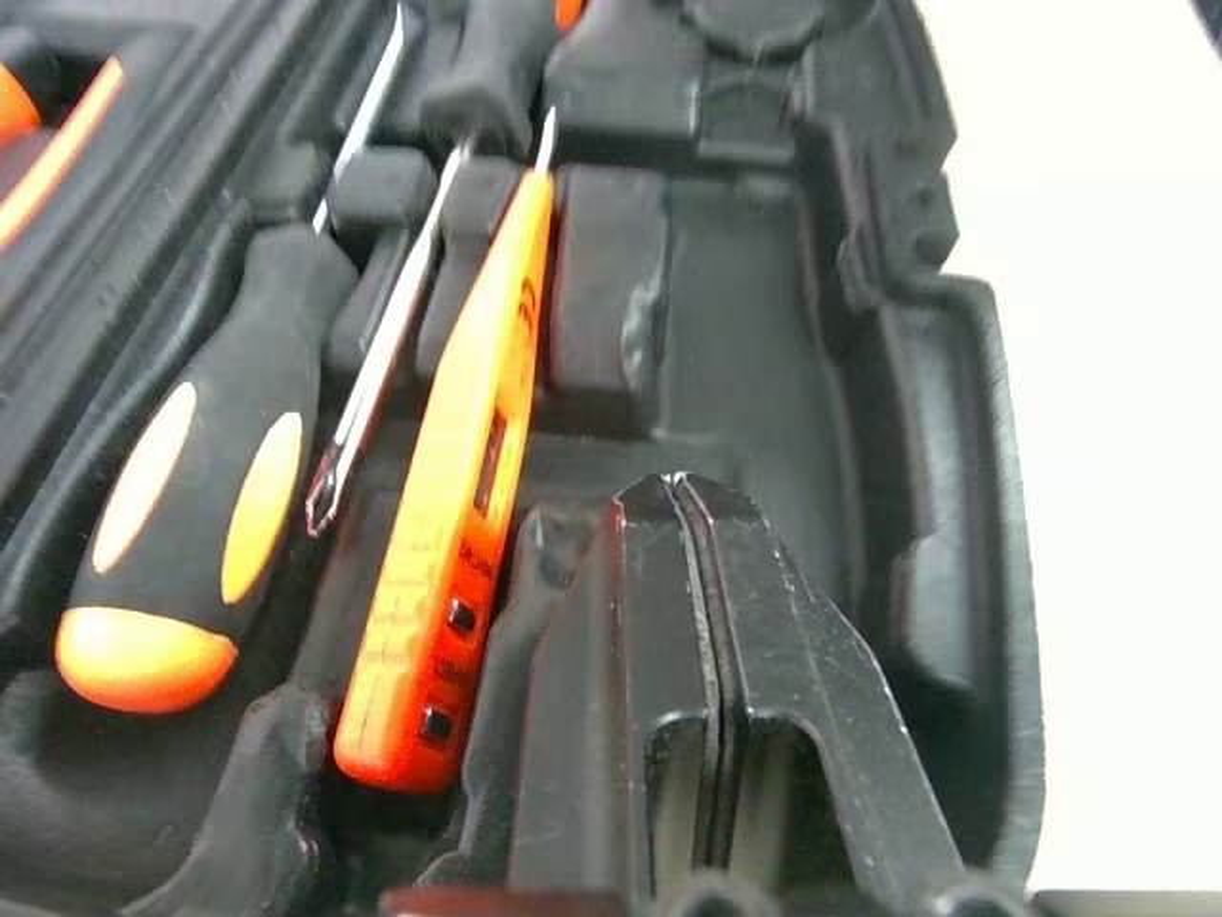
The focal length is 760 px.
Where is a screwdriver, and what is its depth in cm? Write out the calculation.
Pixel: (172, 577)
Edges: (149, 422), (300, 483)
Apparent size = √((300 - 149)² + (483 - 422)²) = 163 px
Physical size ≈ 2.3 cm
Distance = focal length · physical size / apparent size = 760 · 2.3 / 163 = 10.7 cm
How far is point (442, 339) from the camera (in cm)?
12.5
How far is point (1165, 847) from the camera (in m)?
0.098
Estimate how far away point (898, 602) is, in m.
0.097
